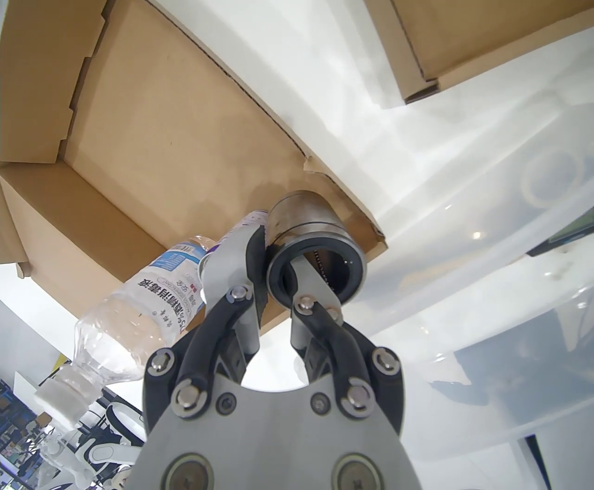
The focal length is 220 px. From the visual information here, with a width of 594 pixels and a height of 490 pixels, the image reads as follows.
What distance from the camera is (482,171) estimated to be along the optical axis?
0.172m

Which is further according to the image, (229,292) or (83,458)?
(83,458)

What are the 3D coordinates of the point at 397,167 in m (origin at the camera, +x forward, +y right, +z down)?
(0.185, 0.099, -0.068)

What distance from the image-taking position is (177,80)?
18.7 cm

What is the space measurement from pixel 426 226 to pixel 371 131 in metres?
0.099

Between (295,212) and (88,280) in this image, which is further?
(88,280)

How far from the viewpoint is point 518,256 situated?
7.61 inches

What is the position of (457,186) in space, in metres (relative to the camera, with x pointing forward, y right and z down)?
(0.181, 0.149, -0.051)

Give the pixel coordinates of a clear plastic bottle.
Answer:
[140,301]

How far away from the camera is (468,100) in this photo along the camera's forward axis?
0.506 ft

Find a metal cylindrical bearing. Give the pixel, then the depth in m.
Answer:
(308, 223), 0.123 m

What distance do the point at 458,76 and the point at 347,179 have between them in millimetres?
104

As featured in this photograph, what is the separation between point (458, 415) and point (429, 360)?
0.214 feet

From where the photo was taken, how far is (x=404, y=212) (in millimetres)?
200

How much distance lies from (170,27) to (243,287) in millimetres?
225

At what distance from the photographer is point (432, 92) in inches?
4.43

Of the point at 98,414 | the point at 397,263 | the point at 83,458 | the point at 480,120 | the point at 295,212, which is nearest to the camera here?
the point at 295,212

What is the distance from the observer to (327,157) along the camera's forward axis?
19.3cm

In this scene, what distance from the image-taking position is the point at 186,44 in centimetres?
17.3
